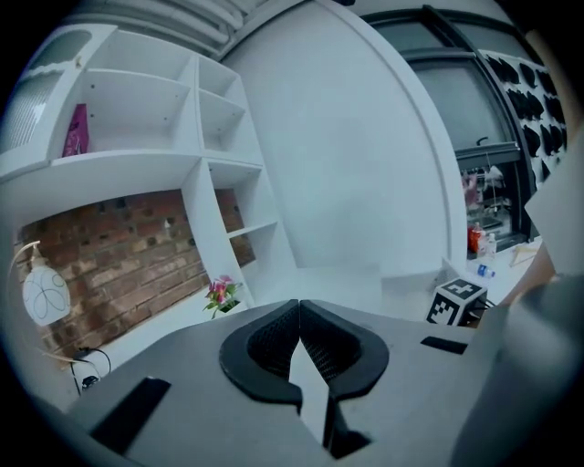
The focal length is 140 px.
distance between the surface at 287,108 and the surface at 175,264 ... 91.3 cm
depth reading for the surface at 350,233 ... 61.1 cm
closer to camera (the surface at 396,267 vs the surface at 175,264) ... the surface at 175,264
Distance (the surface at 396,267, the surface at 350,233) ... 28.1 cm
distance camera to the surface at 269,263 ... 67.2 cm
estimated 3D distance, the surface at 415,267 to the surface at 269,263 ... 71.1 cm
the surface at 280,172 depth ... 68.5 cm
the surface at 415,267 z distance from camera ... 51.5 cm
